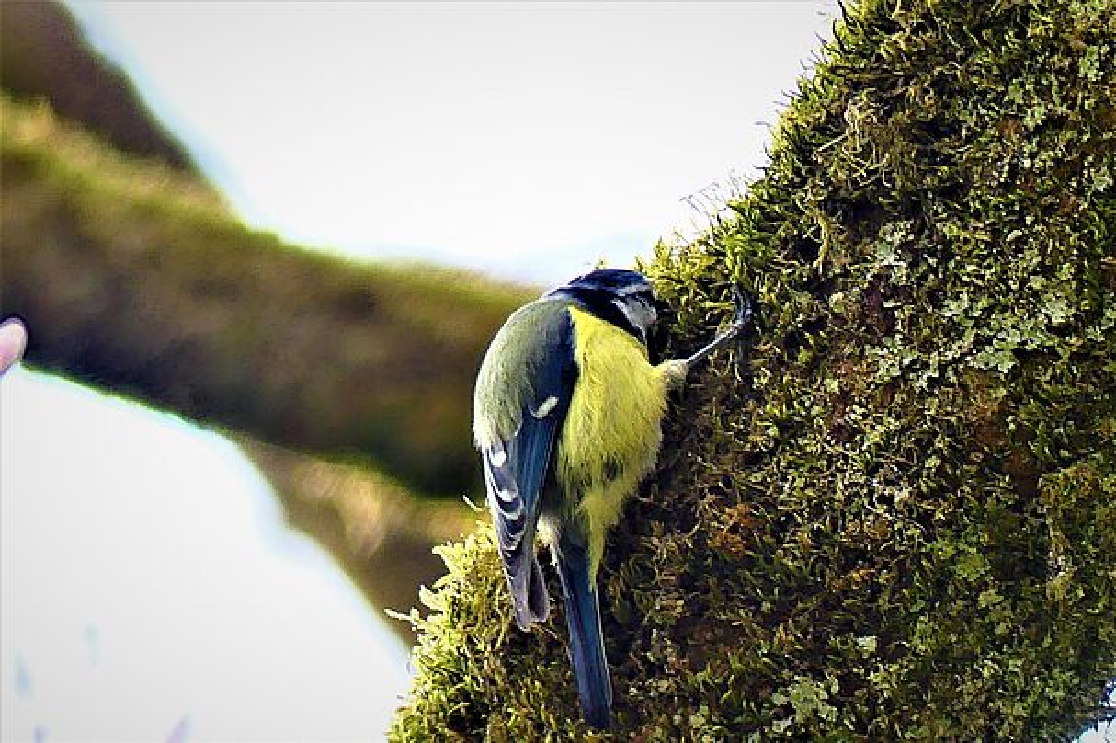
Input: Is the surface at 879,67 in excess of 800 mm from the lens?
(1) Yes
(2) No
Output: 2
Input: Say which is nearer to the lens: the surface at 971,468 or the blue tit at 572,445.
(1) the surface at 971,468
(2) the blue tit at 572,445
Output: 1
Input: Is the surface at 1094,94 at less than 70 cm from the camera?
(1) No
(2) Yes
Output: 2
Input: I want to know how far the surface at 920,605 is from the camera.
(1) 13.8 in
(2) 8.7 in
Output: 1
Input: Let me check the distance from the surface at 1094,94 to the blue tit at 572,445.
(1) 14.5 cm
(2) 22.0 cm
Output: 1
